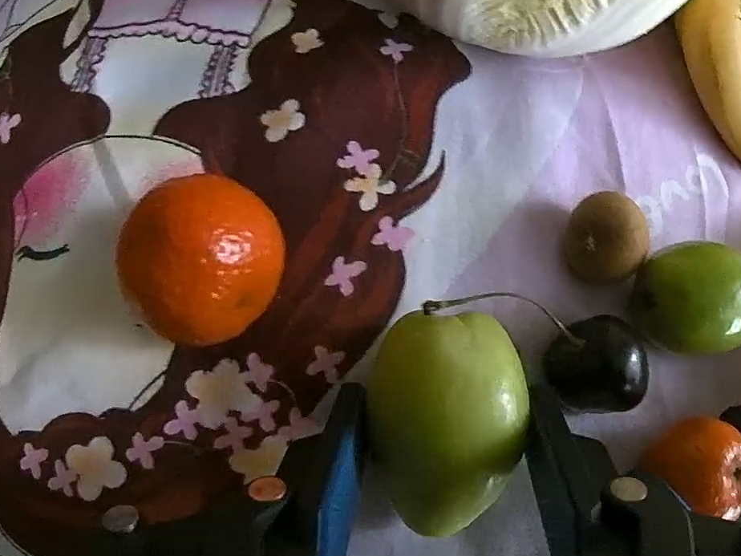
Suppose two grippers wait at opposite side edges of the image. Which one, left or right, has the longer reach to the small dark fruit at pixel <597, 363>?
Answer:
left
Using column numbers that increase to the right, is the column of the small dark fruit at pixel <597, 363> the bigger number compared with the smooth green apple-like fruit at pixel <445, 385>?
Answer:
yes
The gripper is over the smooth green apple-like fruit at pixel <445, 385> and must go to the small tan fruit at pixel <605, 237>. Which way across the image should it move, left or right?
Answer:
right
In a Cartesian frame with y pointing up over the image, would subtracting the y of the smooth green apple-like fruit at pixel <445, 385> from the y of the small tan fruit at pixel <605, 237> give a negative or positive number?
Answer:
positive
